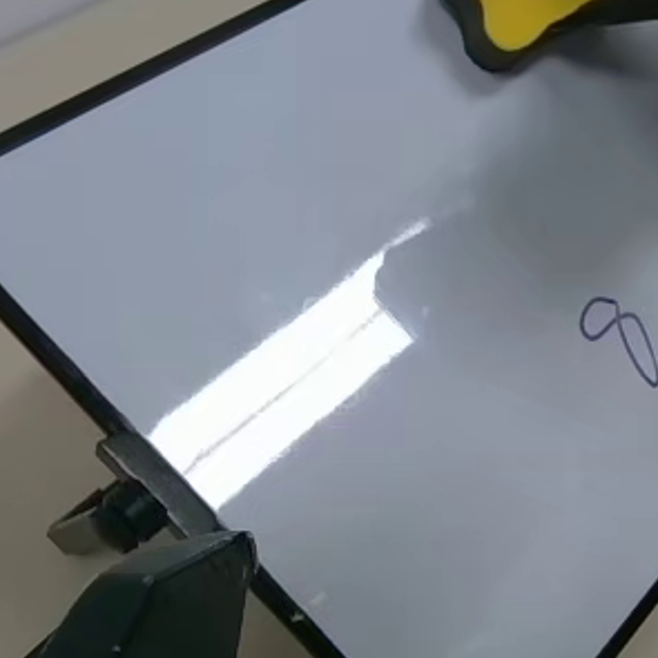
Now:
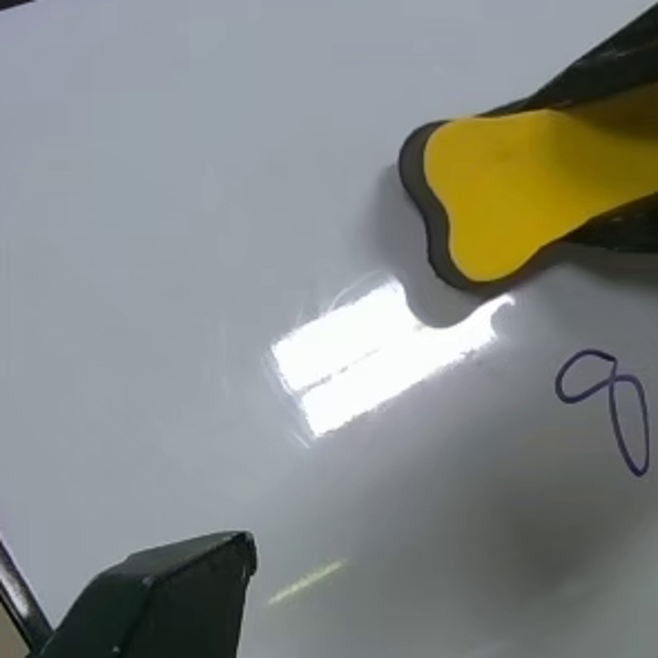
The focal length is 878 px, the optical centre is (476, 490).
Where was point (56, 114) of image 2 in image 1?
[164, 173]
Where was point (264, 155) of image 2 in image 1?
[324, 182]
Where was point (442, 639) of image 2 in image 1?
[546, 541]
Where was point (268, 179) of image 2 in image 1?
[333, 201]
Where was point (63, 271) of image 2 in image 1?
[201, 298]
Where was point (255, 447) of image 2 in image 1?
[377, 415]
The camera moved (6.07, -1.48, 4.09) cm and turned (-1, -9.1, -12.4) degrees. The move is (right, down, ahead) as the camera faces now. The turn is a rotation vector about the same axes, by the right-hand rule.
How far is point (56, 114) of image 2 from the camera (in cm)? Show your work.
Same point in image 1: (164, 173)
Lens distortion: too large to triangulate
Depth by eye ≈ 17.1 cm
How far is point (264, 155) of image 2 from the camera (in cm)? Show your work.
Same point in image 1: (324, 182)
Lens distortion: small
Without the rotation = (324, 182) rotated by (1, 9.1, 12.4) degrees = (534, 157)
Shift in x = 534 − 264 = 270 px
Pixels from centre = 534 − 476 = 58 px
Depth = (focal length × move right − pixels from centre × move ahead) / shift = (878 × 6.07 − 58 × 4.09) / 270 = (5329.46 − 237.22) / 270 = 5092.24 / 270 = 18.9 cm
